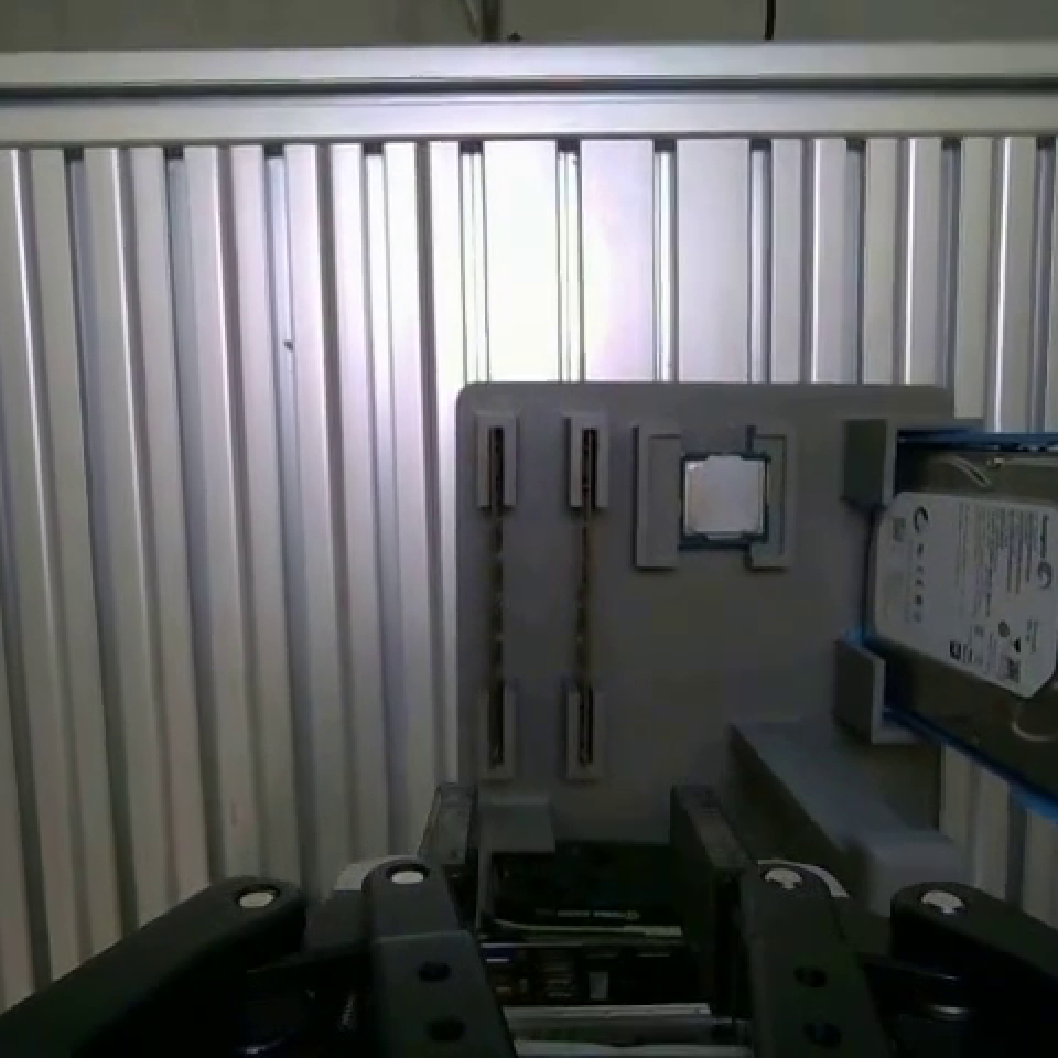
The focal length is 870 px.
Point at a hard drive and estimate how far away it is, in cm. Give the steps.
Position in the image: (1023, 627)
Endpoints: (1029, 785), (1044, 450)
Size in the image = √((1044 - 1029)² + (785 - 450)²) = 335 px
Physical size ≈ 10.1 cm
Depth = focal length · physical size / size in the image = 870 · 10.1 / 335 = 26.2 cm
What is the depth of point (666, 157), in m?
0.35
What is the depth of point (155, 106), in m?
0.34
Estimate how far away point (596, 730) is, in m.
0.35
